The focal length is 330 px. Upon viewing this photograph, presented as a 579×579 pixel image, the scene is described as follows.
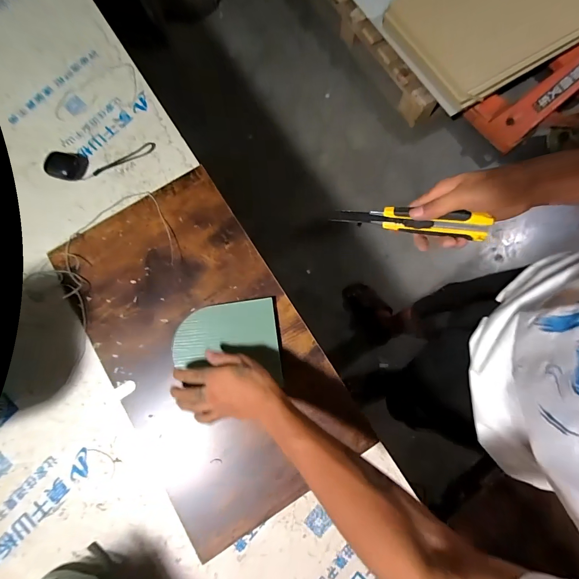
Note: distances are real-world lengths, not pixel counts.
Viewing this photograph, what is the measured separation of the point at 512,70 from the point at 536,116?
23.0cm

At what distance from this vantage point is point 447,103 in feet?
4.678

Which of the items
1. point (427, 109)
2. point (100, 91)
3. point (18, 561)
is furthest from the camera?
point (427, 109)

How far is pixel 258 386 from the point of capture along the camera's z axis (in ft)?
1.459

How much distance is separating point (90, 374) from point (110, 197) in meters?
0.321

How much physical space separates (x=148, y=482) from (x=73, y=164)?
1.878 feet

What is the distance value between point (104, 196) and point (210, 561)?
2.079 ft

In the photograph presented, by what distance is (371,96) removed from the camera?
5.485ft

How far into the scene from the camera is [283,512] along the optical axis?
0.498 metres

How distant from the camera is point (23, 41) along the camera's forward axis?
654 millimetres

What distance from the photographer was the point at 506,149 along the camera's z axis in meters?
1.481

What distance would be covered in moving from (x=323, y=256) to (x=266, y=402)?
3.421ft

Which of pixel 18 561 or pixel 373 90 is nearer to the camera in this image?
pixel 18 561

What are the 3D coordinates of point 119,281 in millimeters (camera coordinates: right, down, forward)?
(-295, -13, 570)

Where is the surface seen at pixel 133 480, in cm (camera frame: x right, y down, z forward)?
(-24.3, 29.8, 51.2)

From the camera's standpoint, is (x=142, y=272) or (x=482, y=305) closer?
(x=482, y=305)

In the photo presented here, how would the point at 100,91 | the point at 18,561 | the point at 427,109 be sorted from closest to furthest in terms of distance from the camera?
the point at 18,561 → the point at 100,91 → the point at 427,109

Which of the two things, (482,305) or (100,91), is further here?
(100,91)

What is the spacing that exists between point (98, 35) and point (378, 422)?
1402 millimetres

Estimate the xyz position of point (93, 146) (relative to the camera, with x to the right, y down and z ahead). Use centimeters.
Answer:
(-37.5, -27.3, 62.8)

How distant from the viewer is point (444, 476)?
3.962 ft

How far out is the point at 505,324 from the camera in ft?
1.411

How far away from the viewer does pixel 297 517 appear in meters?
0.497
